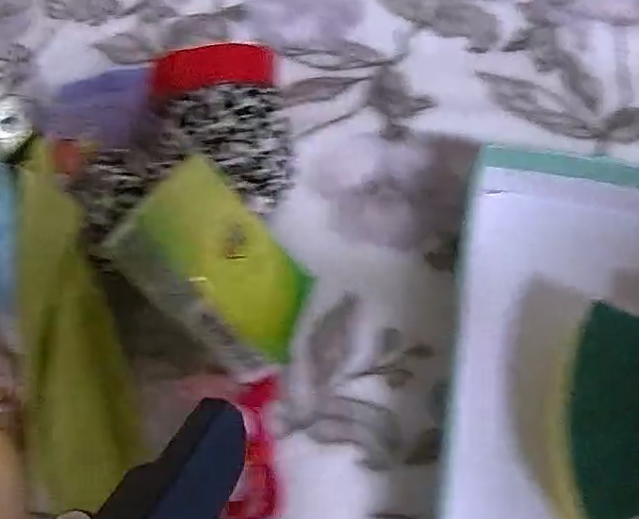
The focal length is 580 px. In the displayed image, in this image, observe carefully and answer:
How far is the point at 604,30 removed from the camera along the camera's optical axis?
25.5 cm

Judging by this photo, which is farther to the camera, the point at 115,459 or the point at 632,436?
the point at 115,459

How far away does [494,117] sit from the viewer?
24.0cm

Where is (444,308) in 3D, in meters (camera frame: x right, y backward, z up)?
(0.046, -0.209, -0.018)

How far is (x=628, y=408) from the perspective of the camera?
6.13 inches

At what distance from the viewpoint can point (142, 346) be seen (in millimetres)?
216

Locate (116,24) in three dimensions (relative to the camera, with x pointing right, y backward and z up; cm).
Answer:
(-11.9, -29.1, 12.5)

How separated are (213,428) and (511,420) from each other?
0.407 feet

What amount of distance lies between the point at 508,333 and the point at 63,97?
230mm

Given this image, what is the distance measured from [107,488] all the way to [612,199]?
21.8cm

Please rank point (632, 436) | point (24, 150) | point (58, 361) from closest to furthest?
point (632, 436) < point (58, 361) < point (24, 150)

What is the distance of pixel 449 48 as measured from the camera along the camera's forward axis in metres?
0.256

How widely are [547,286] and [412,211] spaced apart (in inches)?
2.38

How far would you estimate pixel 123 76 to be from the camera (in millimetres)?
245

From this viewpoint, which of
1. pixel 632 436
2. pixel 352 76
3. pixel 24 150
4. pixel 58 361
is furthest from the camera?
pixel 352 76

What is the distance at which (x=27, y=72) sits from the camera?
0.286 meters

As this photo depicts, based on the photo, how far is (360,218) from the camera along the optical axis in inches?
8.94

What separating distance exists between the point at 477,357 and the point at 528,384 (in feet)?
0.068

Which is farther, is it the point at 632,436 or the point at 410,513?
the point at 410,513

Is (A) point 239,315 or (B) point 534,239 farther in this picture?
(B) point 534,239

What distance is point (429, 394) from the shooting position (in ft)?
0.647

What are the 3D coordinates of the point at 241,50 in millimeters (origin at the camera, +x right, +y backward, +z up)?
(-33, -213, 79)

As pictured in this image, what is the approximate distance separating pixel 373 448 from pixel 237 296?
2.77 inches
